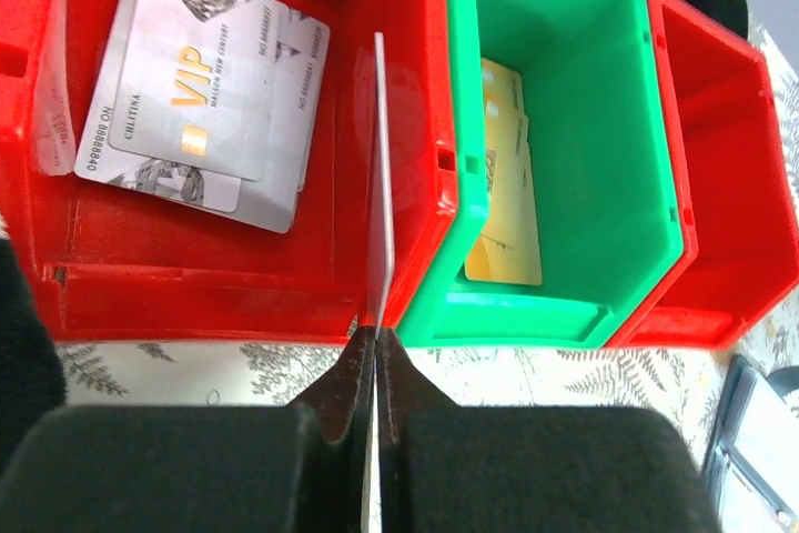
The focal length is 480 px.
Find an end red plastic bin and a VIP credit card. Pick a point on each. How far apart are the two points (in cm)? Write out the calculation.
End red plastic bin: pixel (747, 271), depth ~ 27.9 cm
VIP credit card: pixel (191, 121), depth ~ 18.1 cm
Gap across the image ~ 29.4 cm
Depth gap = 27.9 - 18.1 = 9.8 cm
Distance = sqrt(gap across the image**2 + depth gap**2) = sqrt(29.4**2 + 9.8**2) = 31.0 cm
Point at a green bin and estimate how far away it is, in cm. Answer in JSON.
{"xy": [574, 43], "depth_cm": 25.4}
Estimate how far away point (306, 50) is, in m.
0.214
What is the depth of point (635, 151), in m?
0.221
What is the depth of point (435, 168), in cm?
15.0
